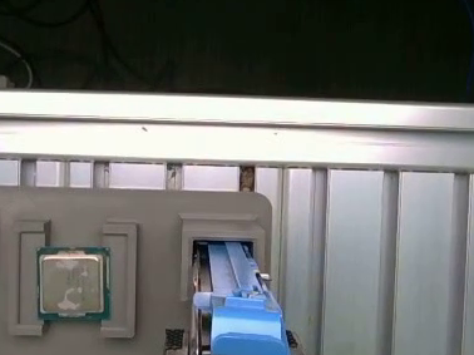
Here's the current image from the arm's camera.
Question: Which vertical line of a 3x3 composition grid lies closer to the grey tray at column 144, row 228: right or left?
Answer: left

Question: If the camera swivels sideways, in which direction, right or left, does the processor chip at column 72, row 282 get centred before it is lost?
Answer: left

